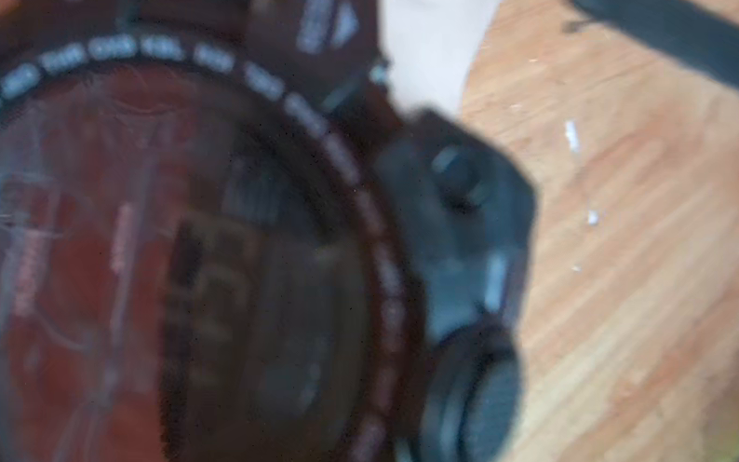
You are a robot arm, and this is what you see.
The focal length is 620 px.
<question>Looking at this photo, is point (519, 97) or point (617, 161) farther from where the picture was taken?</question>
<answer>point (617, 161)</answer>
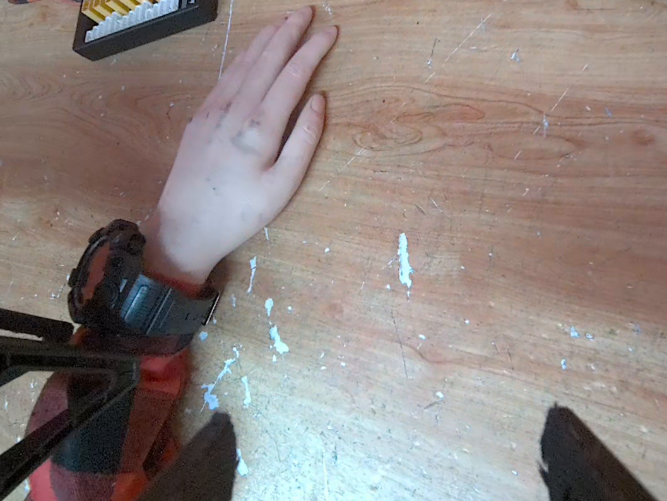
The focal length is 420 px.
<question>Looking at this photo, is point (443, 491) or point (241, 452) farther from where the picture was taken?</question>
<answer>point (241, 452)</answer>
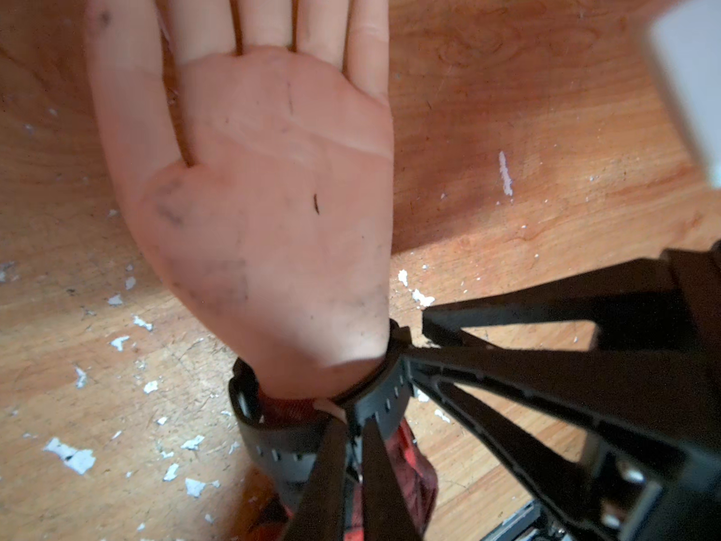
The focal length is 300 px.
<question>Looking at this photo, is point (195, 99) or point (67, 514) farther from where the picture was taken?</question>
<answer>point (67, 514)</answer>
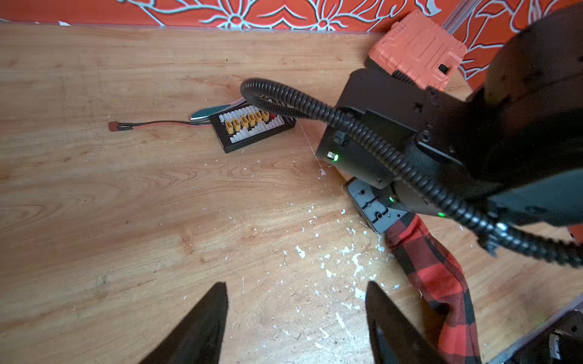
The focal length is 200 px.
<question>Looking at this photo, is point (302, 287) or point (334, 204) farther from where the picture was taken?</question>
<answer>point (334, 204)</answer>
